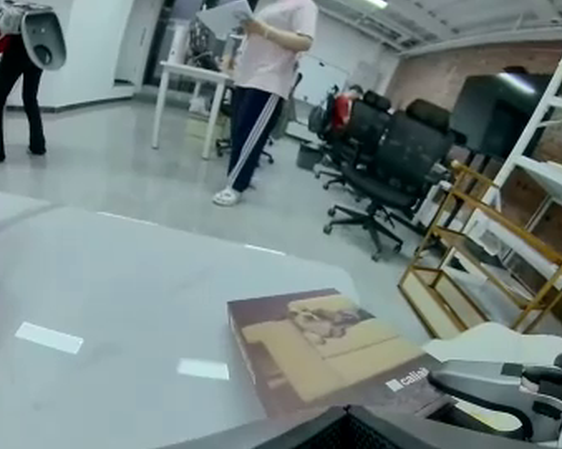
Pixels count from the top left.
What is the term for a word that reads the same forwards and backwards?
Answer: Such a word is called a palindrome.
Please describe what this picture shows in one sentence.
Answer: The picture shows an office-like room viewed across a white surface bearing a box-like item with a printed sofa image, with people standing and black office chairs in the background.
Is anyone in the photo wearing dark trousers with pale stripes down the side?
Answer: Yes, one person is.
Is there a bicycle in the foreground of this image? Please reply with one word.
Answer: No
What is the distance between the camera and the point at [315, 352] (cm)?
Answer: 19.9 cm.
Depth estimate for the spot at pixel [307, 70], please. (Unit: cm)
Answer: 496.6 cm.
